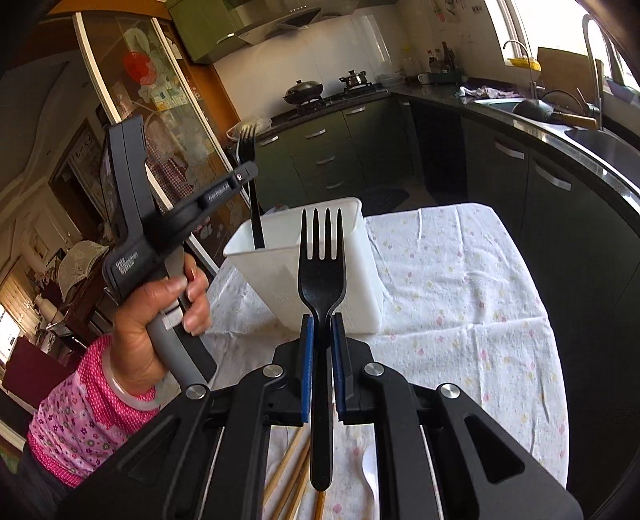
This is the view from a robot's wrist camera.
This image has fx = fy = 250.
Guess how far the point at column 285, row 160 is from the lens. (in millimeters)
It's 1721mm away.

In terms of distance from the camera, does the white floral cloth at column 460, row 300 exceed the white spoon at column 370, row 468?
yes

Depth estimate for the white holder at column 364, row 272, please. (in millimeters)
It's 223mm away.

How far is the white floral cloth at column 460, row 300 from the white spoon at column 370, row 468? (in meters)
That's roughly 0.226m.

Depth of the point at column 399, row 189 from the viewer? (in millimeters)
Maybe 1852mm.

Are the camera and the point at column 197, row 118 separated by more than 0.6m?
yes

